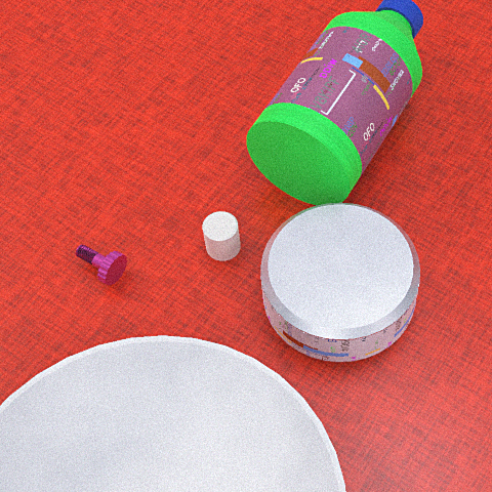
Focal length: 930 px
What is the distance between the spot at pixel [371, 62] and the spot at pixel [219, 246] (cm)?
14
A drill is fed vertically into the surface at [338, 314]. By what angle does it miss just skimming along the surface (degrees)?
90
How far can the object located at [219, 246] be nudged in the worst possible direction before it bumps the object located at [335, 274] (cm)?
2
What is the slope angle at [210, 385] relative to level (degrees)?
49
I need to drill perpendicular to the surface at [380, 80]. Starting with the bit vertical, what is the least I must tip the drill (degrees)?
41
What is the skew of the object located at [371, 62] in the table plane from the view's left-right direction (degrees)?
59
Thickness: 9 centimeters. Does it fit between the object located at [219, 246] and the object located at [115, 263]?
no
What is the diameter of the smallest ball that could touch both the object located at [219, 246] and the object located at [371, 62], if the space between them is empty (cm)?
4
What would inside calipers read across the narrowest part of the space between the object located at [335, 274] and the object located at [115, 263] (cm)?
8
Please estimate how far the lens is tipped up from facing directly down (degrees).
33
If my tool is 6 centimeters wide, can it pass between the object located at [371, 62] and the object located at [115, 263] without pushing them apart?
yes
